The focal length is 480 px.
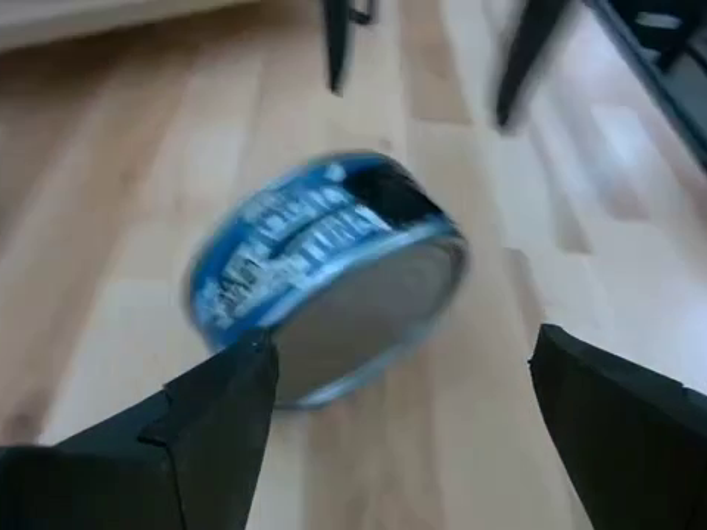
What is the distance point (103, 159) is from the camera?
9.63 inches

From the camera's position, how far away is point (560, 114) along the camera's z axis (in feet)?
1.026

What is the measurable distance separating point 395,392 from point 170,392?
0.118 meters

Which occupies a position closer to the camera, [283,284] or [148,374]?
[283,284]

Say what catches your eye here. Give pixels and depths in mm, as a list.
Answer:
- tin [324, 273]: 112 mm

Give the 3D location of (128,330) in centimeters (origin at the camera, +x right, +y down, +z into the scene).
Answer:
(-8.7, 2.5, 18.5)

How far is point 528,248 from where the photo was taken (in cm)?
23.2

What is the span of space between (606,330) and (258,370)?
17.3 centimetres

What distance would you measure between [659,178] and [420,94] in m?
0.153

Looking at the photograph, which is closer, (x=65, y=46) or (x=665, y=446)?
(x=665, y=446)

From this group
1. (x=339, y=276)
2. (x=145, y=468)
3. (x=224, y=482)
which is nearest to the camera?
(x=145, y=468)

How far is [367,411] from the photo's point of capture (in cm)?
17.3

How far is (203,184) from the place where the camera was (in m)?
0.240

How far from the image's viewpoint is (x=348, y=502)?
6.01 inches

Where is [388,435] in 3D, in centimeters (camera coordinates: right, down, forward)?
(1.2, 6.0, 16.8)

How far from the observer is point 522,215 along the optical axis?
0.809ft

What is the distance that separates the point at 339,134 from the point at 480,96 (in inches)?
4.27

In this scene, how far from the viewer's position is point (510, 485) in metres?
0.160
